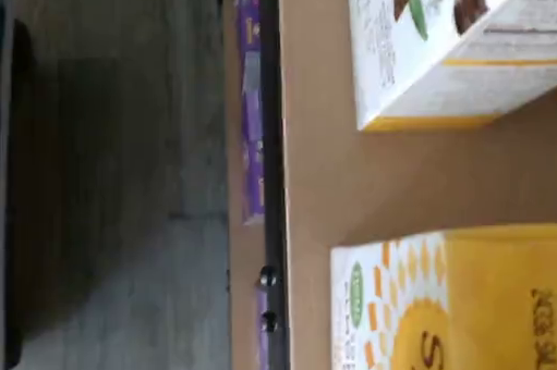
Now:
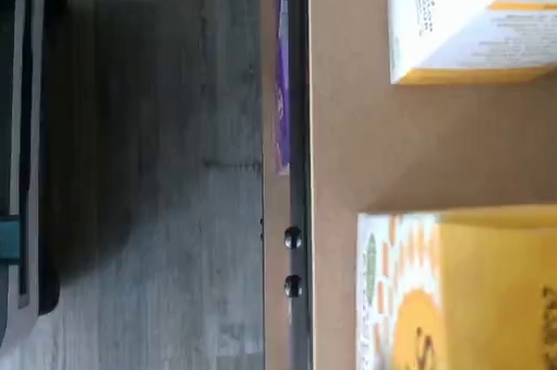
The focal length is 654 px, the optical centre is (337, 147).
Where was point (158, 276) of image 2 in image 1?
[122, 333]
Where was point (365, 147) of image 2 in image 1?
[336, 188]
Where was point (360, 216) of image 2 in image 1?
[334, 251]
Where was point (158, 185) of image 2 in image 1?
[122, 239]
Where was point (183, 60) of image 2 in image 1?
[148, 114]
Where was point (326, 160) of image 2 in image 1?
[301, 201]
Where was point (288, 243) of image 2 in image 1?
[264, 281]
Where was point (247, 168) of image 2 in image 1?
[213, 219]
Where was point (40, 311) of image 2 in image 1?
[6, 367]
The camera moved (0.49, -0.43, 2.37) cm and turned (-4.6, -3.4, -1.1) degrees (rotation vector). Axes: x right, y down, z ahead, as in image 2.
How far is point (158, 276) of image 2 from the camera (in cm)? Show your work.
Same point in image 1: (122, 333)
Lens distortion: small
With the camera's turn undone = (122, 333) rotated by (4.6, 3.4, 1.1) degrees = (165, 271)
Disparity in x = 165 - 158 = 7 px, too small to triangulate
Depth by eye ≈ 91.3 cm
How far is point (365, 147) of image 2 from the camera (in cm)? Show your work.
Same point in image 1: (336, 188)
Lens distortion: small
With the camera's turn undone = (336, 188) rotated by (4.6, 3.4, 1.1) degrees = (375, 136)
Disparity in y = 136 - 147 = -11 px
Pixels from centre = 136 - 147 = -11 px
Depth = (focal length · move down - pixels from centre · move ahead) / disparity = (654 · (-0.43) - (-11) · 2.37) / (-11) = (-281.22 - (-26.07)) / (-11) = -255.15 / (-11) = 23.2 cm
